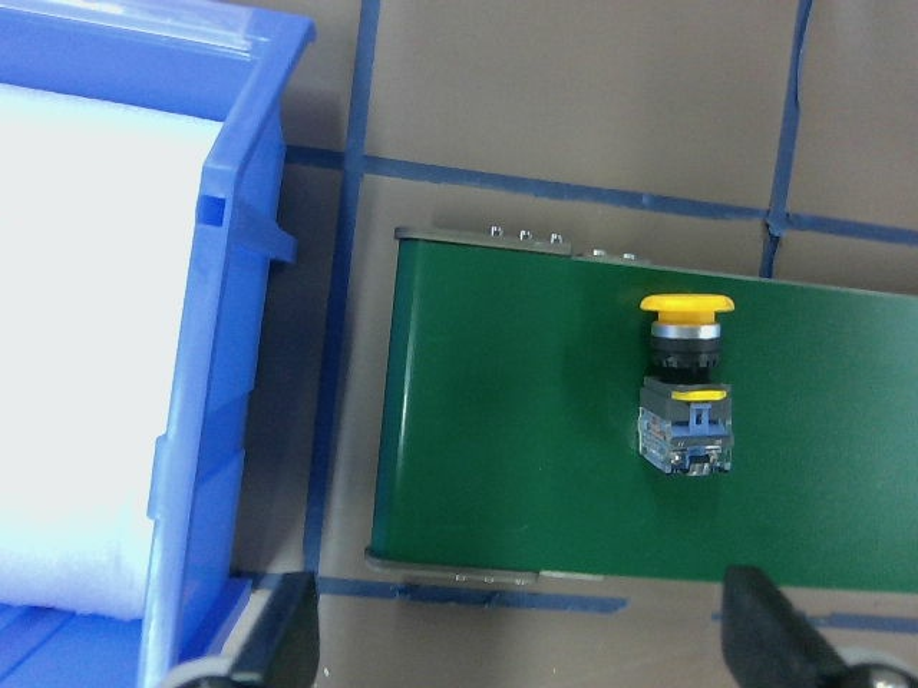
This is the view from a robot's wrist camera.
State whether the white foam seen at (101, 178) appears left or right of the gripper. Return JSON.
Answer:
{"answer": "left"}
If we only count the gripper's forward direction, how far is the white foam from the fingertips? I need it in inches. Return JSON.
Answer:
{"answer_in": 7.1}
